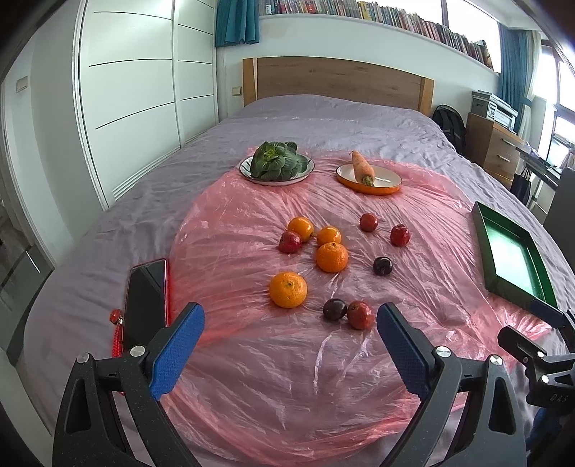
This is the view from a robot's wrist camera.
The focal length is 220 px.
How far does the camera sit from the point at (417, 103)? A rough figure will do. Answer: 129 cm
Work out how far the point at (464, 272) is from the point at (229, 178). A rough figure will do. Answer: 46 cm
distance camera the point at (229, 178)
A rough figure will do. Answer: 42 cm
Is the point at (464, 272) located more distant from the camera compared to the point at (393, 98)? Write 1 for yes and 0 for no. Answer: 0
